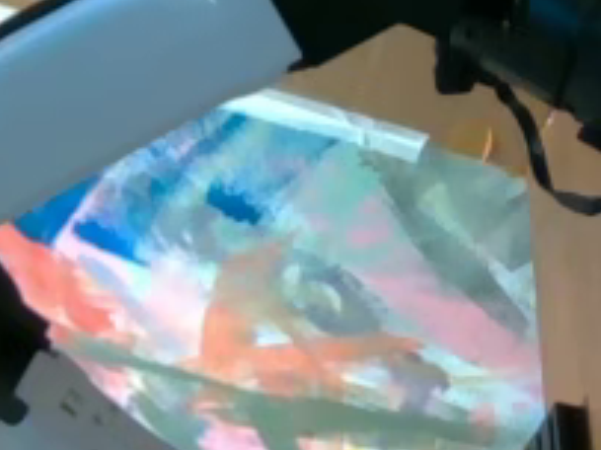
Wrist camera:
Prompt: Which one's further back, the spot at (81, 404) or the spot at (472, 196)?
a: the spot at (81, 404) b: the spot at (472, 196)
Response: b

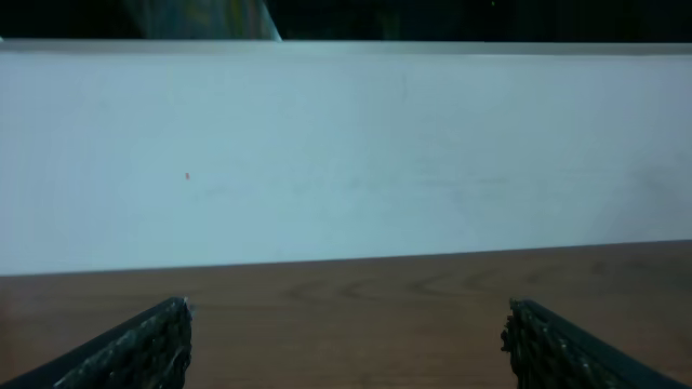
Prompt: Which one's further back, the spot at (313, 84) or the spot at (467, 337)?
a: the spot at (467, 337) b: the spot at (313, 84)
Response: b

